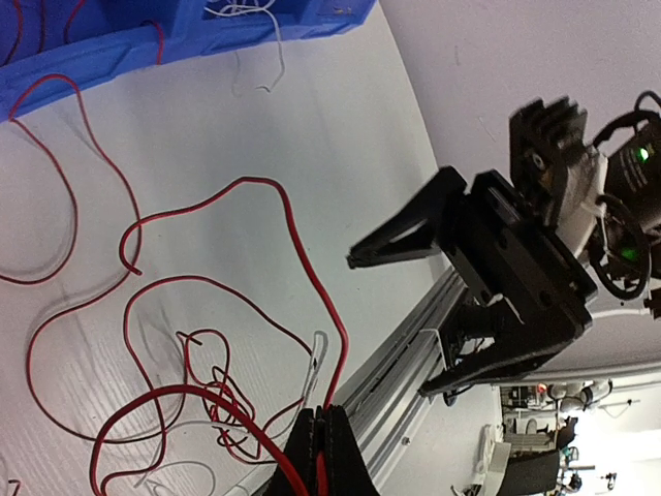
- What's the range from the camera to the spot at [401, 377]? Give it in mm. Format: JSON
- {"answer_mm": 413}
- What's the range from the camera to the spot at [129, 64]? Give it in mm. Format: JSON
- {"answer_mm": 174}
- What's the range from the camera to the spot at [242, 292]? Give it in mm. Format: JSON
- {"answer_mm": 264}
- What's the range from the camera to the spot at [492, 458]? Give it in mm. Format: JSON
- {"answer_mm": 673}
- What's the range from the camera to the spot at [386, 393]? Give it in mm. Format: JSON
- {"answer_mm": 384}
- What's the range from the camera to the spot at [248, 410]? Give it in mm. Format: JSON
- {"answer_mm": 247}
